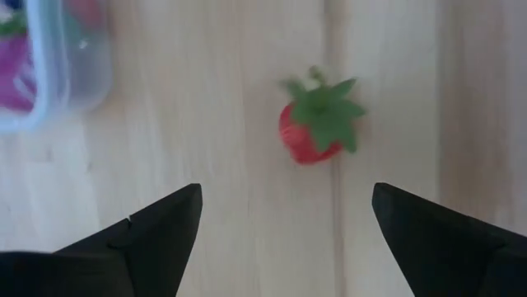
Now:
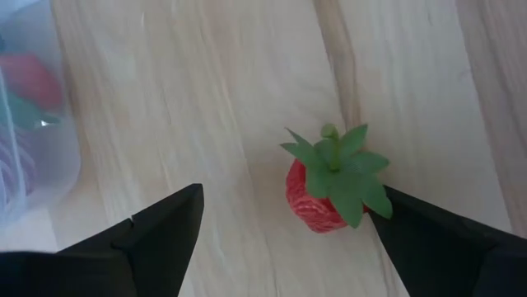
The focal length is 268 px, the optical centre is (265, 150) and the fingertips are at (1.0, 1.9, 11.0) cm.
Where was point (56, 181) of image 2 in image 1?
[90, 93]
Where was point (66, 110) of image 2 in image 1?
[104, 35]
